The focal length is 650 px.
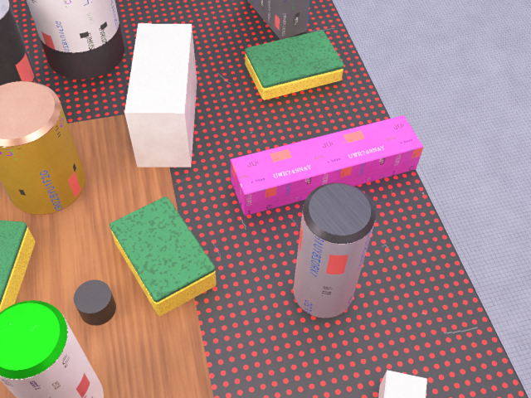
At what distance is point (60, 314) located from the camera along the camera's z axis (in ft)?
1.385

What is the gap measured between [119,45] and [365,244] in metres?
0.403

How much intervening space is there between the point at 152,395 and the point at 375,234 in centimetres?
25.0

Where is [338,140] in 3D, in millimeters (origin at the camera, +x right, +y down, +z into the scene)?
(71, -57, 634)

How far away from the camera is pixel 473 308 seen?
1.888ft

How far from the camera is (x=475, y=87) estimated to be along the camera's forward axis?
62.58 inches

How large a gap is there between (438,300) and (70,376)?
1.049 ft

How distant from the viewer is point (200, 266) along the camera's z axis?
1.823 ft

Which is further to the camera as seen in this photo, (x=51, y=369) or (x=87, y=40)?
(x=87, y=40)

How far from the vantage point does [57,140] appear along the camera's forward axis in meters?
0.560

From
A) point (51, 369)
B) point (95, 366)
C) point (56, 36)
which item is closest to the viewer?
point (51, 369)

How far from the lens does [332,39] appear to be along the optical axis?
0.771 m

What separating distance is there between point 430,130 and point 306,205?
1.103 meters

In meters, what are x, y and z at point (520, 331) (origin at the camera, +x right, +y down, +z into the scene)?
(0.480, 0.249, 1.226)

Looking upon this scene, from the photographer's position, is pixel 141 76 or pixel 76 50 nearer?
pixel 141 76

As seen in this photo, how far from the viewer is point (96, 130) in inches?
26.89

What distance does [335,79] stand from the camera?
0.725 m
